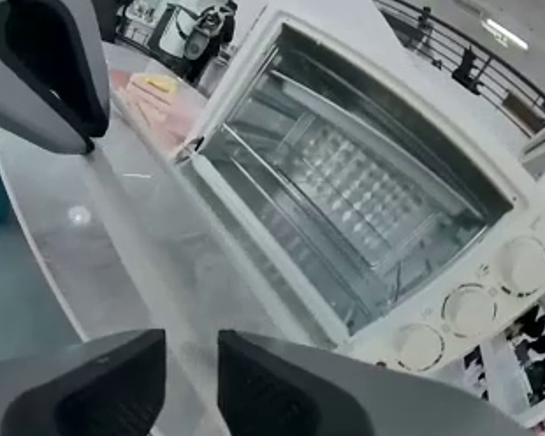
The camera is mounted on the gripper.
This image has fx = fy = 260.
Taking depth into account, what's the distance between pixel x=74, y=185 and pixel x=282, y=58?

29.9 cm.

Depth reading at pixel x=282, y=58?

32.6 cm.

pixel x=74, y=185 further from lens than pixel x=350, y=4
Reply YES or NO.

NO.

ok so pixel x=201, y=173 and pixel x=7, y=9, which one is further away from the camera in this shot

Pixel x=201, y=173.

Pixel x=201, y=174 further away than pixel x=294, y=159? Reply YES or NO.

NO.

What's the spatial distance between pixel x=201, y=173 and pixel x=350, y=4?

431.2 cm.

